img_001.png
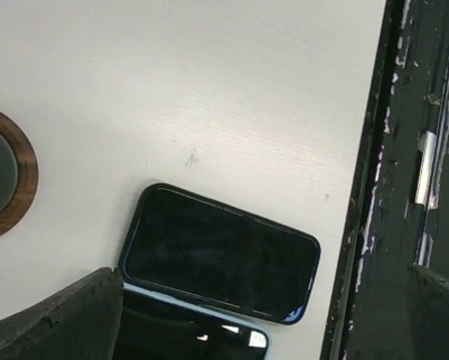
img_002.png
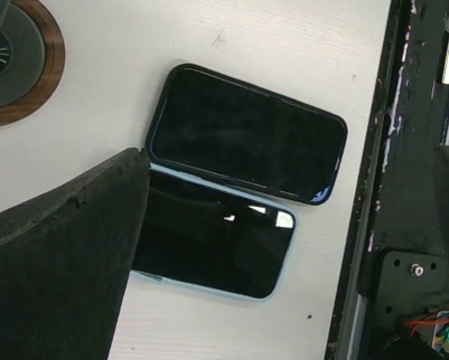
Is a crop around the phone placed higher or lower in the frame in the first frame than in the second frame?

lower

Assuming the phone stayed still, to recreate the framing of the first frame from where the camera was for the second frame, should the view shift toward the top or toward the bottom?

toward the top

